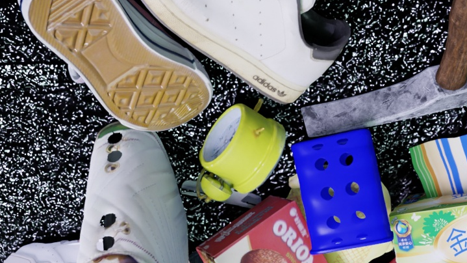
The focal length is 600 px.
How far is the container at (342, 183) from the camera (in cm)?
62.3
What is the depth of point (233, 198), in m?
0.668
